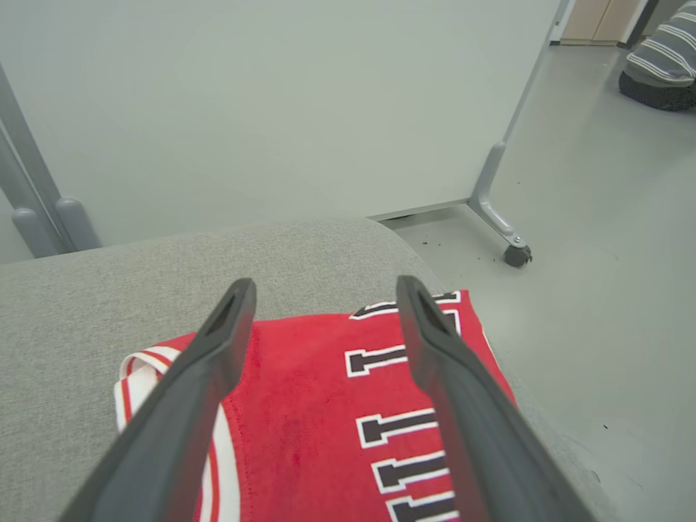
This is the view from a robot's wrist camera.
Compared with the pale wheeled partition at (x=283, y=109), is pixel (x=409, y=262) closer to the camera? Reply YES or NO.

YES

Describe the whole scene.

A red item with white trim and black-and-white lettering lies on a grey padded surface, between two dark gripper fingers. Behind it stands a pale partition on a wheeled frame, and a smooth grey floor stretches away to the right. Part of a striped object is visible in the top right corner.

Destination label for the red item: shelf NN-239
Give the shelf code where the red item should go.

Shelf NN-239

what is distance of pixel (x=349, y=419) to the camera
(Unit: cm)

Around 17.0 cm.

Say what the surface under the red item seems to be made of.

It seems to be covered in woven fabric.

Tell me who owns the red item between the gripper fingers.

I can't tell from the photo who owns it.

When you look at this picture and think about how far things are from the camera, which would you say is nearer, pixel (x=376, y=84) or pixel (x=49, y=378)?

It's pixel (x=49, y=378).

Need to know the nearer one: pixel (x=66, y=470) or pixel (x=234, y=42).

pixel (x=66, y=470)

